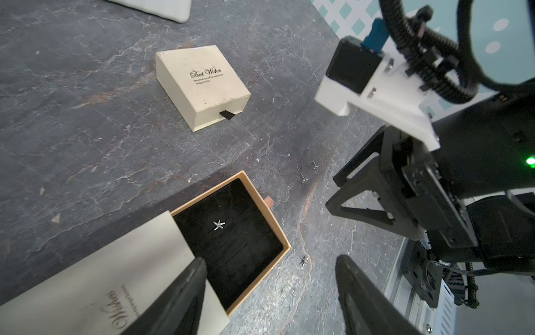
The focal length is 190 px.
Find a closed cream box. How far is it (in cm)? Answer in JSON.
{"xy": [202, 84], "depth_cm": 21.1}
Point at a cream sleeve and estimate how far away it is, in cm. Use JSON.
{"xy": [101, 261], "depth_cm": 11.9}
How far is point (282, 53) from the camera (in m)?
0.380
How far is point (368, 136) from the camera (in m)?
0.401
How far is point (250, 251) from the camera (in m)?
0.178
